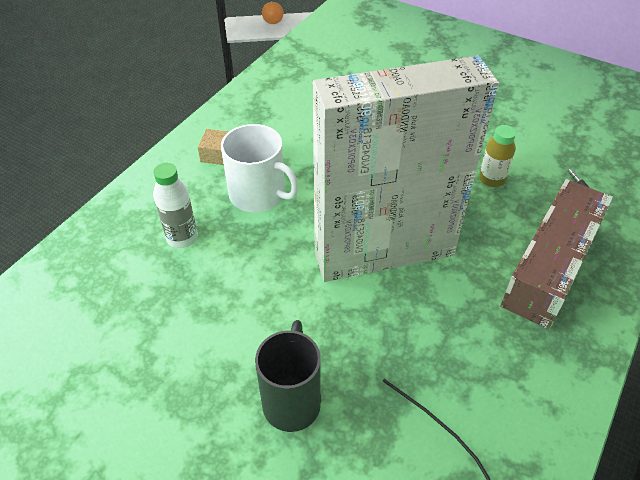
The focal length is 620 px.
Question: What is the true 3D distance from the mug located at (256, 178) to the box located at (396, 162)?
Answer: About 249 mm.

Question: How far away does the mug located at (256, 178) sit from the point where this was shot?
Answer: About 888 mm.

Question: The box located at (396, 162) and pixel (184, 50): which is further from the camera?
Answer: Pixel (184, 50).

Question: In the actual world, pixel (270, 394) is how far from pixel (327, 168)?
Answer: About 253 mm.

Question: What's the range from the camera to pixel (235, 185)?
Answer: About 908 mm.

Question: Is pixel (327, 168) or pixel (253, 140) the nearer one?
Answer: Pixel (327, 168).

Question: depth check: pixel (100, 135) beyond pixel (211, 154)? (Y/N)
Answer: Y.

